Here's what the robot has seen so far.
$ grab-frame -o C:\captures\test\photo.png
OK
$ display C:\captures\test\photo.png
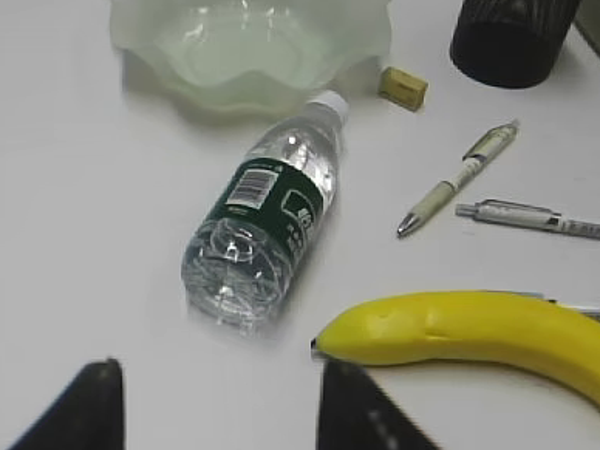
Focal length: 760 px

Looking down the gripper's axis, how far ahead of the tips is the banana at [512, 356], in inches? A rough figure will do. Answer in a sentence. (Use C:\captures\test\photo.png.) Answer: Projected onto the approach axis, the distance from the fingertips to the banana at [512, 356] comes to 10 inches.
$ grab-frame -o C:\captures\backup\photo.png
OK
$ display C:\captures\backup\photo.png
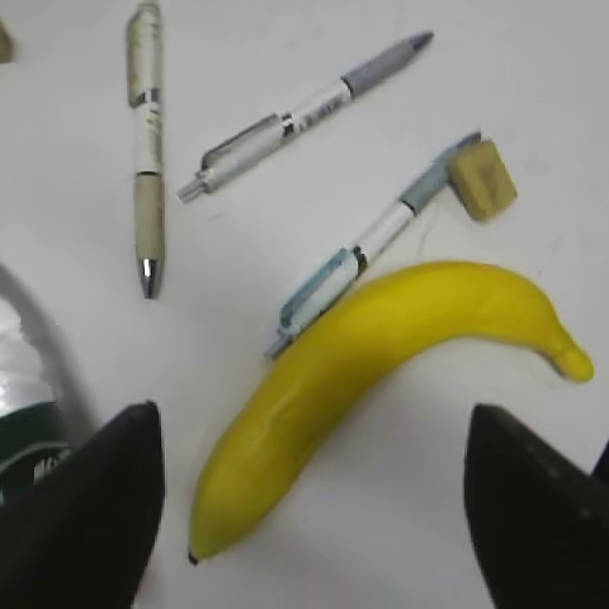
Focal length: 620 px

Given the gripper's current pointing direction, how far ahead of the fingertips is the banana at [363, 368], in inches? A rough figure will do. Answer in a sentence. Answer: For the fingertips to be even with the banana at [363, 368], the arm must advance 5 inches.
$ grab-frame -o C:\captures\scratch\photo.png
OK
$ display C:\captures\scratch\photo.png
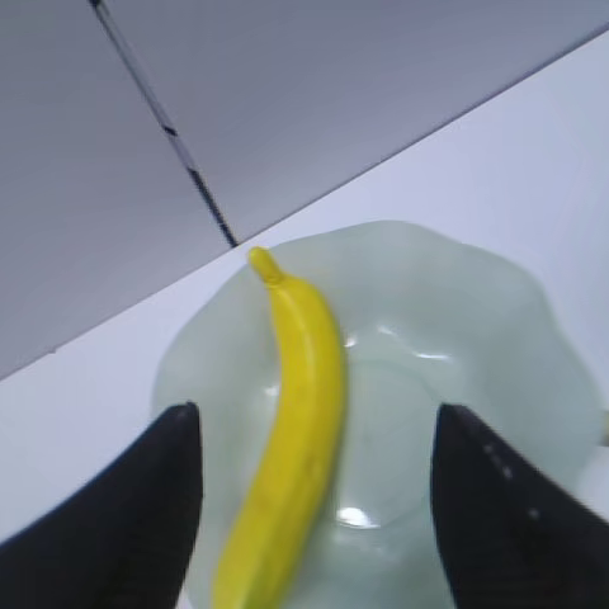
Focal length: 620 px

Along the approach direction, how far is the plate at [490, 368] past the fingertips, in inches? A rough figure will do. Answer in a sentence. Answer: In the pointing direction, the distance still to close between the jaws and the plate at [490, 368] is 8 inches.
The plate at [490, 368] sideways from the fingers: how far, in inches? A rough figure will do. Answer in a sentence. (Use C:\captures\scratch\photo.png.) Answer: The TCP must translate sideways to align with the plate at [490, 368], by 4 inches right.
